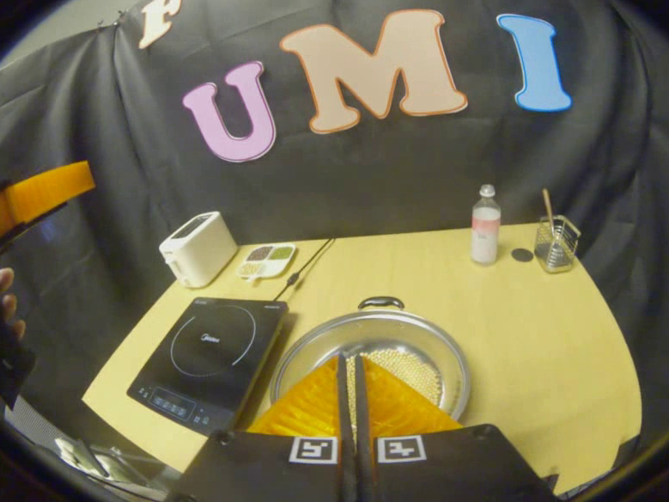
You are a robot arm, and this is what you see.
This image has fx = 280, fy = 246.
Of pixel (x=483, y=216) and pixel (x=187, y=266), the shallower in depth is pixel (x=483, y=216).
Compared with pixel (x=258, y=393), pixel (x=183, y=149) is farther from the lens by 25.5 centimeters.
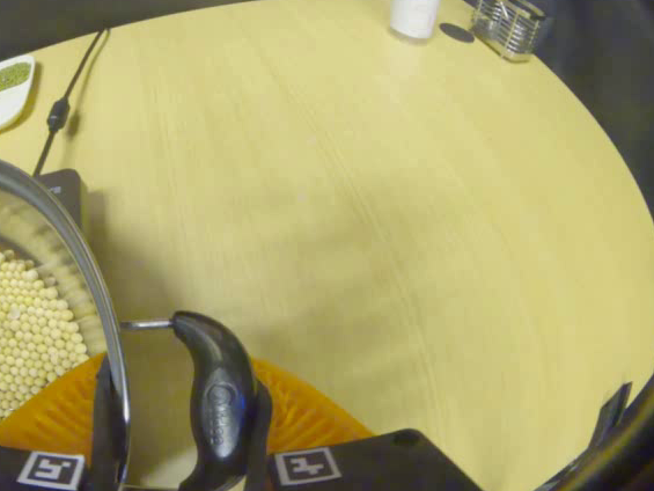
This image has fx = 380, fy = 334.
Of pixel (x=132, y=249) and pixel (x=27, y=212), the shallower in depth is pixel (x=27, y=212).
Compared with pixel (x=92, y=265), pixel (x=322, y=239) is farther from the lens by 17.6 centimeters.
